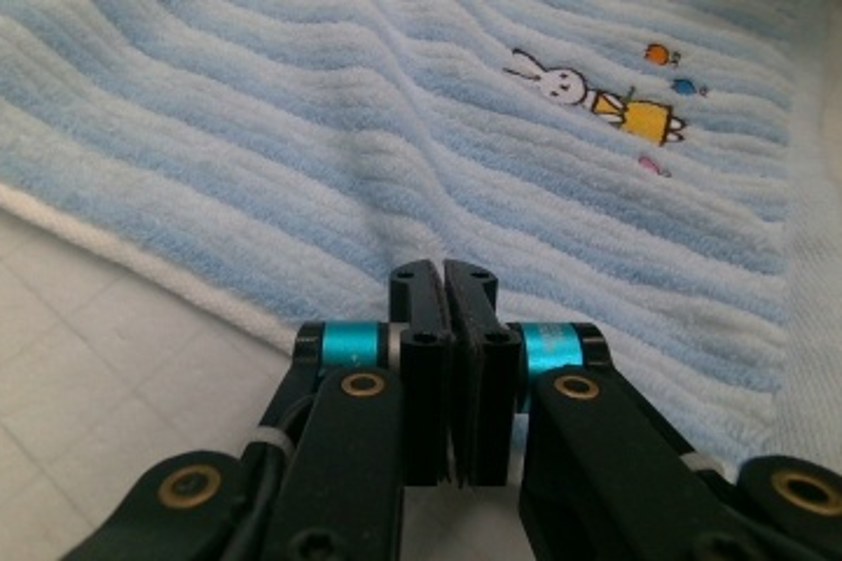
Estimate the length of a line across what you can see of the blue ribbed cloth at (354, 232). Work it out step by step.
True size ≈ 21.2 cm
Endpoints: (57, 232), (840, 232)
Size in the image = 840 - 57 = 783 px
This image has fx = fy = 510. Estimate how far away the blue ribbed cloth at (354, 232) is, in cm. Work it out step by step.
Distance from the camera = focal length * true size / size in the image = 510 * 21.2 / 783 = 13.8 cm
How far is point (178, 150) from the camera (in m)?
0.139
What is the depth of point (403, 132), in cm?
15.2
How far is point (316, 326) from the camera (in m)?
0.082
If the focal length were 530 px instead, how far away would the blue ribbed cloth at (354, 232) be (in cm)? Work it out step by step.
Distance from the camera = focal length * true size / size in the image = 530 * 21.2 / 783 = 14.3 cm
